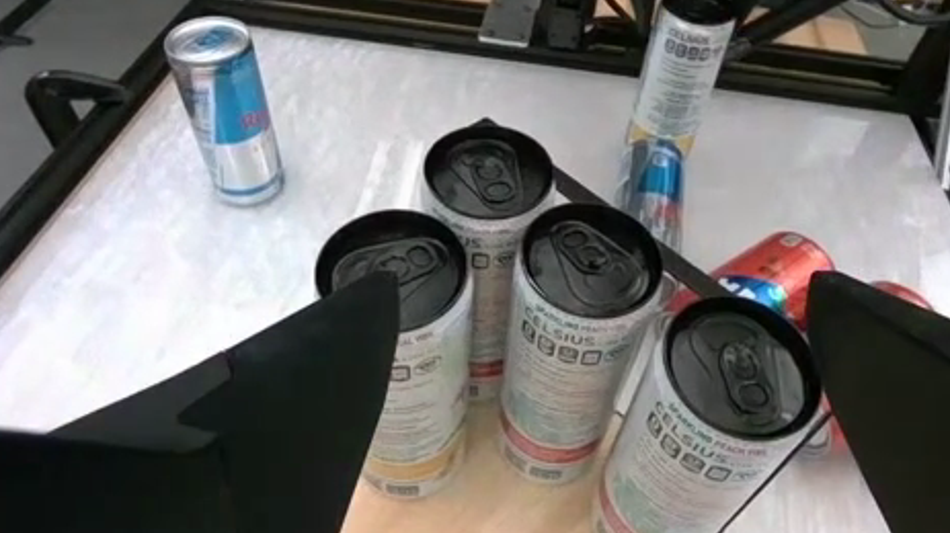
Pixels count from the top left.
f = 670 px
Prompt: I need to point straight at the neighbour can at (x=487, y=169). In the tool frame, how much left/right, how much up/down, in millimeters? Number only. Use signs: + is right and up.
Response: -31, -33

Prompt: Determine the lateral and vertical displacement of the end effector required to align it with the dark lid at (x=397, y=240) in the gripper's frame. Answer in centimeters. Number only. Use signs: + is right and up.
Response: -6.2, -4.8

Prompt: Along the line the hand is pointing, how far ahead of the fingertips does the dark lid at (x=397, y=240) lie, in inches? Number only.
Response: 4.9

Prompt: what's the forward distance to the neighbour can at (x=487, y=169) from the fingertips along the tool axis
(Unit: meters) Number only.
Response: 0.164

